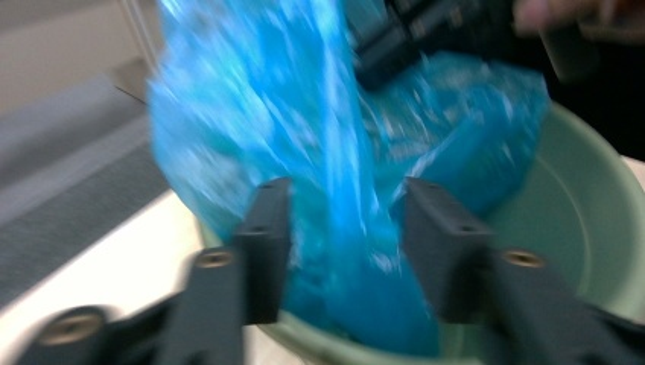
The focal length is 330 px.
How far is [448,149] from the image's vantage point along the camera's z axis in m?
0.189

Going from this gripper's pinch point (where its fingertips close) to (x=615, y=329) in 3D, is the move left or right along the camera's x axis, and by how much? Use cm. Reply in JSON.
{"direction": "right", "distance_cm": 4.3}

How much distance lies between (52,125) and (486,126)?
2075 millimetres

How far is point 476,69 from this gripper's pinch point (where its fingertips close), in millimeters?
133

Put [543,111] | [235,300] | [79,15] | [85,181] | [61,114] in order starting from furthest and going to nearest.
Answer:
[61,114] > [85,181] > [79,15] > [543,111] > [235,300]

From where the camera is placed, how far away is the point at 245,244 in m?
0.074

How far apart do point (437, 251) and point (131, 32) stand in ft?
5.442

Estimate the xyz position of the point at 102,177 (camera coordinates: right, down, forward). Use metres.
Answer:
(-0.928, -0.024, 1.385)

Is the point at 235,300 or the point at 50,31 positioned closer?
the point at 235,300

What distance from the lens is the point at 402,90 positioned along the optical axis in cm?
20.3

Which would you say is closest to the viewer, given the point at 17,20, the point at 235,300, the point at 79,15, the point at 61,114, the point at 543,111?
the point at 235,300

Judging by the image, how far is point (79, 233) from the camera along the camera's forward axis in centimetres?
118.1

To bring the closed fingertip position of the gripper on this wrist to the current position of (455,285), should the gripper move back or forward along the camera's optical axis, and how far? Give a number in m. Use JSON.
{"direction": "back", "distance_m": 0.035}

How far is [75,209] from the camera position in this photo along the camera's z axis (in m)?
1.263

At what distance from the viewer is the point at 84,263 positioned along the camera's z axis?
36.2cm

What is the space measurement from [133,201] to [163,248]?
1071 millimetres

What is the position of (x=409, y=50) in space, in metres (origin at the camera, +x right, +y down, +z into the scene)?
(0.051, -0.077, 0.191)

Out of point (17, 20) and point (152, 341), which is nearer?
point (152, 341)

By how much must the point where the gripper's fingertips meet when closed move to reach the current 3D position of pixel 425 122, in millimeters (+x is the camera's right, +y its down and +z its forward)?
(52, -44, 83)

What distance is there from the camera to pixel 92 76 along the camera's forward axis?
132.2cm

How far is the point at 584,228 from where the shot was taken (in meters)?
0.182

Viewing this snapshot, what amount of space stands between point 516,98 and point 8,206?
172.5 cm

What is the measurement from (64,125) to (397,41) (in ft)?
6.532

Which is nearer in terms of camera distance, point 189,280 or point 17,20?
point 189,280

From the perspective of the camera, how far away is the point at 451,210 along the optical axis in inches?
3.40

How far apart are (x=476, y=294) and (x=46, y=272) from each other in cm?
139.7

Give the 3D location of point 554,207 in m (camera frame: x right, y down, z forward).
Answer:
(0.144, 0.015, 0.203)
